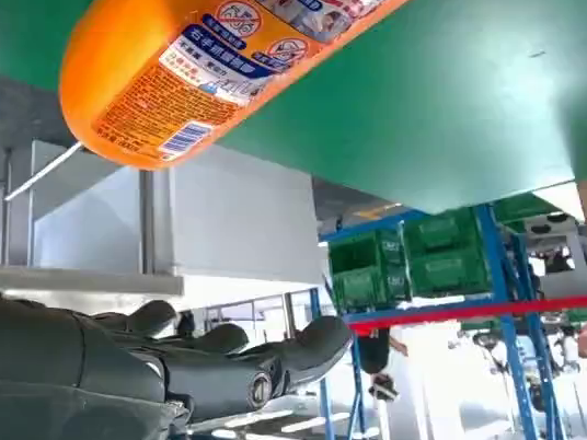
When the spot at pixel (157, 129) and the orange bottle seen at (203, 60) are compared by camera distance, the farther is the spot at pixel (157, 129).
